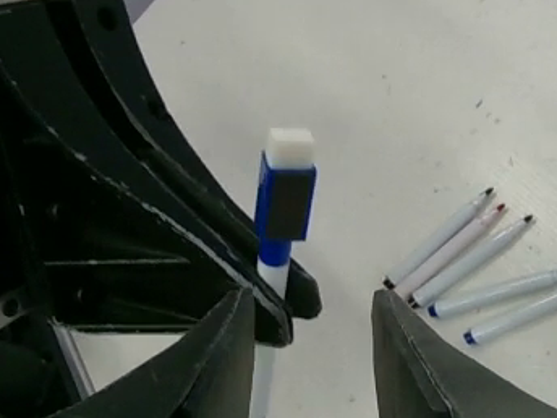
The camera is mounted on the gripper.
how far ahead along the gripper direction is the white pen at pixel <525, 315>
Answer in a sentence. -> Depth-wise, along the approach, the white pen at pixel <525, 315> lies in front of the fingers by 90 millimetres.
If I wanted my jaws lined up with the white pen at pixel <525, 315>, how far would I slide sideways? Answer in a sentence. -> The left/right gap between the gripper fingers and the white pen at pixel <525, 315> measures 115 millimetres right.
